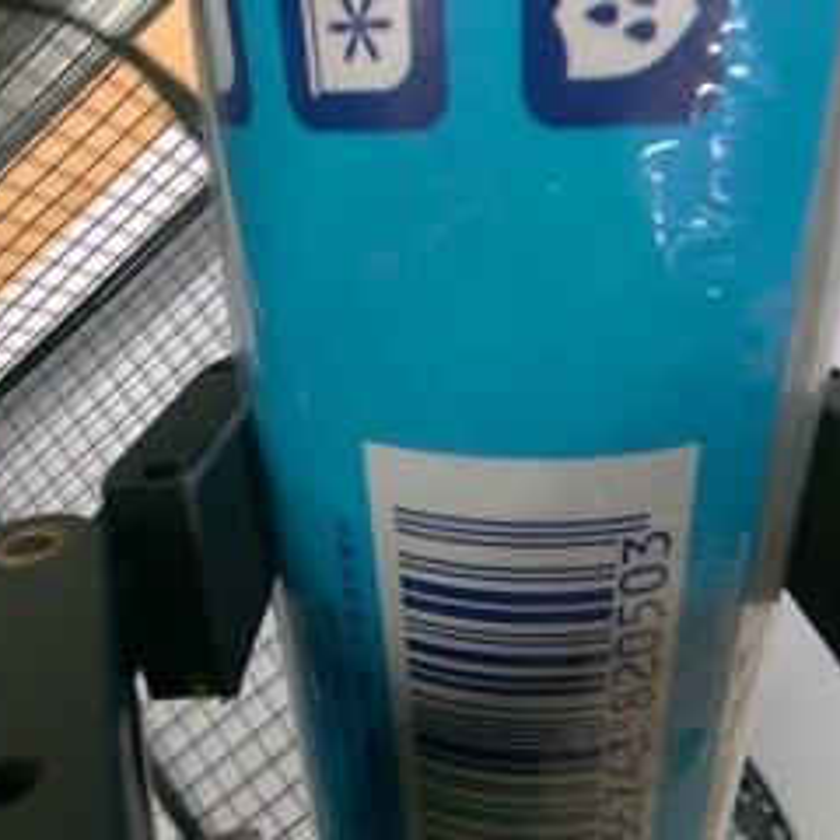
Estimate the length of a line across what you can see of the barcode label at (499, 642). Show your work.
True size ≈ 2.7 cm
Edge pixels: (386, 642), (673, 642)
Size in the image = 673 - 386 = 287 px
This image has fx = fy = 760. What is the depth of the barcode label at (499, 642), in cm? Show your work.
Distance from the camera = focal length * true size / size in the image = 760 * 2.7 / 287 = 7.1 cm
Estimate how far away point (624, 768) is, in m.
0.077
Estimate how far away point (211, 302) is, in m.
0.328
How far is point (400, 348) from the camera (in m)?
0.061
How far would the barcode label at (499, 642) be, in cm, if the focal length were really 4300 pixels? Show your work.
Distance from the camera = focal length * true size / size in the image = 4300 * 2.7 / 287 = 40.5 cm
